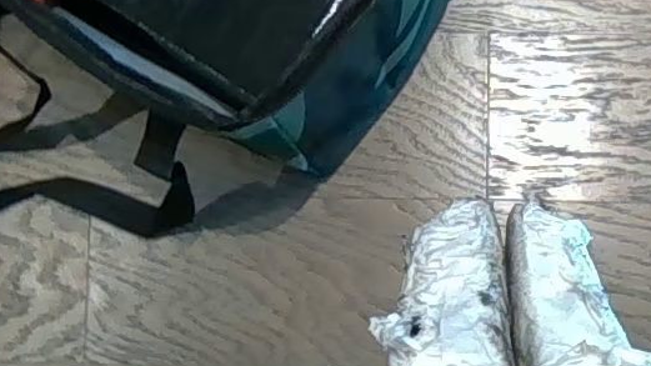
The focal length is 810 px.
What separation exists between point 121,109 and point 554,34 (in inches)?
13.21

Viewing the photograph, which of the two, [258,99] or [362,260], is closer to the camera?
[258,99]

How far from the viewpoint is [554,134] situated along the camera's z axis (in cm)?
60.6

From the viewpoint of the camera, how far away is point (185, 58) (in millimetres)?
506

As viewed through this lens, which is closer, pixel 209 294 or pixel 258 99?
pixel 258 99

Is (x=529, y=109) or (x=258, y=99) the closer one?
(x=258, y=99)

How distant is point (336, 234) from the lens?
0.617 m

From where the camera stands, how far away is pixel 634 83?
0.603m

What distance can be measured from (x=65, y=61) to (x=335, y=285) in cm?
27.2

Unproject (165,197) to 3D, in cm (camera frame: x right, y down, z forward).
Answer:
(-11.9, 1.4, 63.4)

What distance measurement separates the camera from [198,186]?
2.096ft

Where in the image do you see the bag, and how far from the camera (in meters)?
(366,75), 0.551 meters

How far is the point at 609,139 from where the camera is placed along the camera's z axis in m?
0.599

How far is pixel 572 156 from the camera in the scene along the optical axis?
0.601 metres

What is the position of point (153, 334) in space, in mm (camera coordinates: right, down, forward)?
(-129, 116, 624)

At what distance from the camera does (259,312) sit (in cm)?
61.5

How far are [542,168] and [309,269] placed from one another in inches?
7.55

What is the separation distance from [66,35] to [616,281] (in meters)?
0.404
